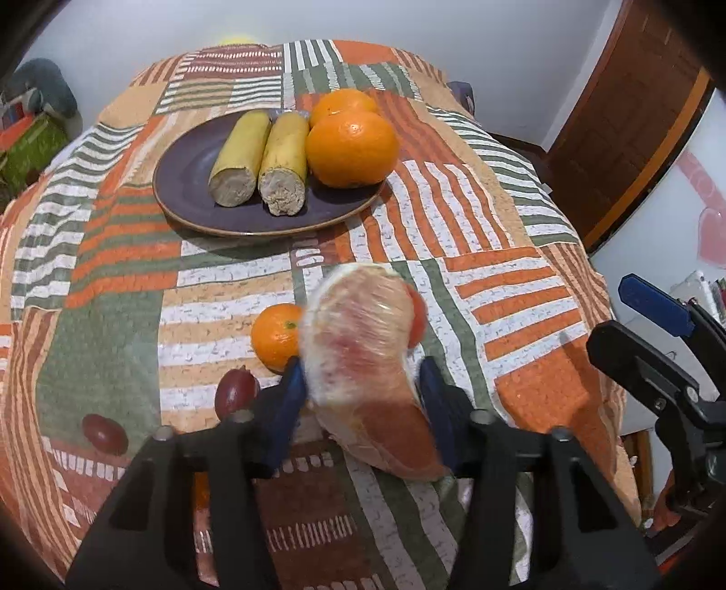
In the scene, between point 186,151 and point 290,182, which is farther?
point 186,151

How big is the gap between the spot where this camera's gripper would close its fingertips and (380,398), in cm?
3.0

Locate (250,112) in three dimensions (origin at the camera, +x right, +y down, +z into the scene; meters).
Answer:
(-0.104, -0.165, 0.201)

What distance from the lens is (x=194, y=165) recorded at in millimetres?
185

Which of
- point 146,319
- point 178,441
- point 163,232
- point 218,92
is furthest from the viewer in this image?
point 218,92

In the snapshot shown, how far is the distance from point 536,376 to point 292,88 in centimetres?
44.8

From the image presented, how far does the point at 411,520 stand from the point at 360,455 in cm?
4.3

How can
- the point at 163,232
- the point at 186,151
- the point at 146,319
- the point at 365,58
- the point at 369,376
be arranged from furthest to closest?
1. the point at 365,58
2. the point at 186,151
3. the point at 163,232
4. the point at 146,319
5. the point at 369,376

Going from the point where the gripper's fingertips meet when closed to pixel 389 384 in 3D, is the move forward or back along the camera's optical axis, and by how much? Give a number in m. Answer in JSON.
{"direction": "back", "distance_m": 0.029}

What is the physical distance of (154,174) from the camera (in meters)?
0.157

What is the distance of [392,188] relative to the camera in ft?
0.723

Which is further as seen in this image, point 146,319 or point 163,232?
point 163,232

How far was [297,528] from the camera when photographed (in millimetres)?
86

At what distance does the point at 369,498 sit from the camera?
4.01 inches

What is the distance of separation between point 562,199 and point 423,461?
195.4 cm

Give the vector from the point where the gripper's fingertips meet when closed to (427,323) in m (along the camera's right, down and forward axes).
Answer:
(0.039, -0.016, 0.036)

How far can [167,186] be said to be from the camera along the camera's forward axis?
0.516 ft

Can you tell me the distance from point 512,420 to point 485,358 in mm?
44

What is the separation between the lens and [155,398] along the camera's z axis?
107 millimetres

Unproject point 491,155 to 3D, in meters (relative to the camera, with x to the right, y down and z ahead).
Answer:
(0.157, -0.170, 0.290)

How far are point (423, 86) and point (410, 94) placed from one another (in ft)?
0.192

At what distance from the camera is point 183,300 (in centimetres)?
13.9

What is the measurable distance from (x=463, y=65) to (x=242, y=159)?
5.094 ft

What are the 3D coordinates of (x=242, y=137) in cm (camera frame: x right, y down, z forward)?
(-9.4, -12.0, 17.6)

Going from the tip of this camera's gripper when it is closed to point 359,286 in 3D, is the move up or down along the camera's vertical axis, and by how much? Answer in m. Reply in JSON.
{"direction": "up", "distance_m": 0.037}

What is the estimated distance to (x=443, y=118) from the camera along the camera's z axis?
33.8cm

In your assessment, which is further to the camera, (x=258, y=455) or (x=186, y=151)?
(x=186, y=151)
